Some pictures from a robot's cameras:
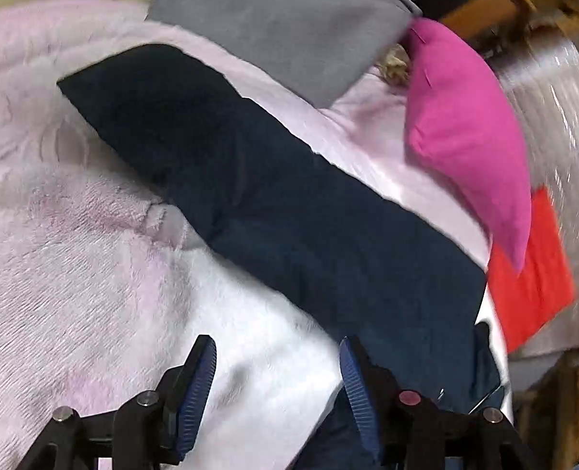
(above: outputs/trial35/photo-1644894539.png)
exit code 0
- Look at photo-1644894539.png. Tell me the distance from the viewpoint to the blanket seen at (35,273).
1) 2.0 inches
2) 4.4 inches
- 2
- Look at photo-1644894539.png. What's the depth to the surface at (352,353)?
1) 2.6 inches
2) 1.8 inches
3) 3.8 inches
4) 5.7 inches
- 3
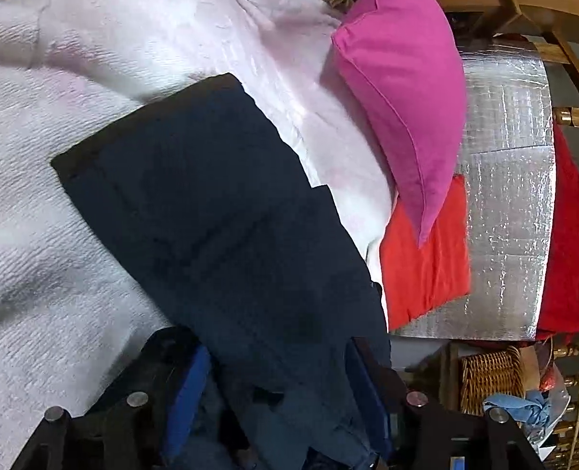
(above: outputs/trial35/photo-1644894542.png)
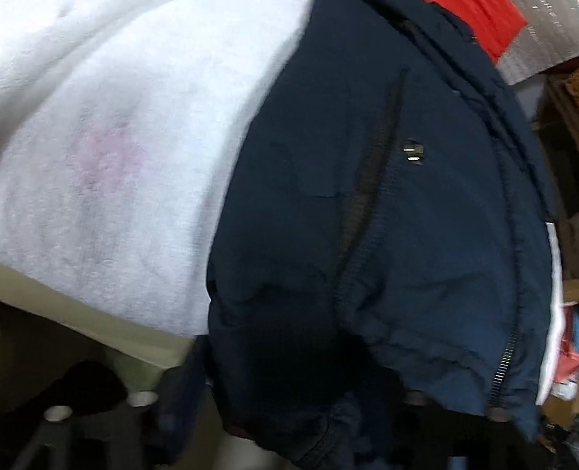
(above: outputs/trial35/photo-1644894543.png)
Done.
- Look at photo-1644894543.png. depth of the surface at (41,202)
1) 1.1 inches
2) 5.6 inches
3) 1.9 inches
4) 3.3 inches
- 4
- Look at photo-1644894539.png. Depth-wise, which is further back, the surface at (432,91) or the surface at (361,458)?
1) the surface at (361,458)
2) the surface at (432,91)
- 2
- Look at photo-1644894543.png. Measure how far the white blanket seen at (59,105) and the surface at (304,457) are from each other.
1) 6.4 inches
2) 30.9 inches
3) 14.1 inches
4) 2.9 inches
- 1
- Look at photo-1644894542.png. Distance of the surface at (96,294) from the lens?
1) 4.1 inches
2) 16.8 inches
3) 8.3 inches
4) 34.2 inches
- 1
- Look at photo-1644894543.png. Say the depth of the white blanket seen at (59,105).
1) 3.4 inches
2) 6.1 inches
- 1
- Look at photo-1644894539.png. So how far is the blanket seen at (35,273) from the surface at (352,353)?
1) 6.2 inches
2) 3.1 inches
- 1
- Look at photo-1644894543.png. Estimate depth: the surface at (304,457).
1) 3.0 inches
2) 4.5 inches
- 1
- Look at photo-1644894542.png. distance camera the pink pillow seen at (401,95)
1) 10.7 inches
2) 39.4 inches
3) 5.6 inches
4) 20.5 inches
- 1
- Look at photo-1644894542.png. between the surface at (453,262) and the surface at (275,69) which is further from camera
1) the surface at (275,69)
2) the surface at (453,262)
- 2
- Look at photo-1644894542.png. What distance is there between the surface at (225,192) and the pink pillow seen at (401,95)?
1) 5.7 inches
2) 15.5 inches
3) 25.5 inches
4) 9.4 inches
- 4
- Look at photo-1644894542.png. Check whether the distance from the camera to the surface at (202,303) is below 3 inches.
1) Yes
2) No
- 2
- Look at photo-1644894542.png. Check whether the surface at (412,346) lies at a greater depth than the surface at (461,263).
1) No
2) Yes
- 2
